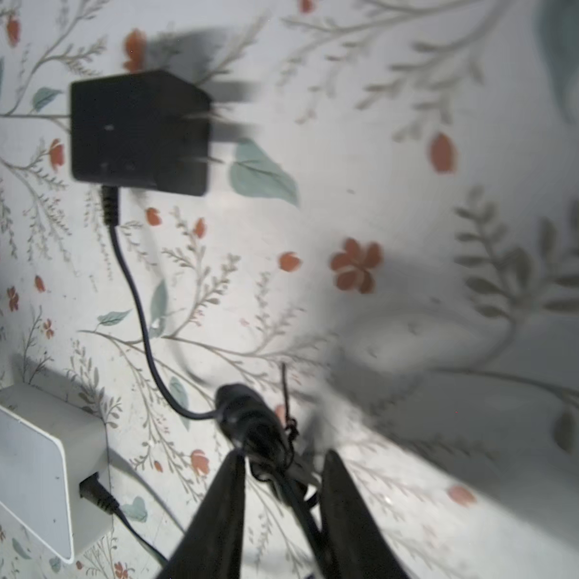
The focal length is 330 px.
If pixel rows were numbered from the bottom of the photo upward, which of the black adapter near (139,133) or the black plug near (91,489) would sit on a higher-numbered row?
the black adapter
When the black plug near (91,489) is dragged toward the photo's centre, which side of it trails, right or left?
left
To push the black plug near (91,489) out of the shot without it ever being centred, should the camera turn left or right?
right
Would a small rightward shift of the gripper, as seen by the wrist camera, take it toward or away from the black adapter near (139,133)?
away from
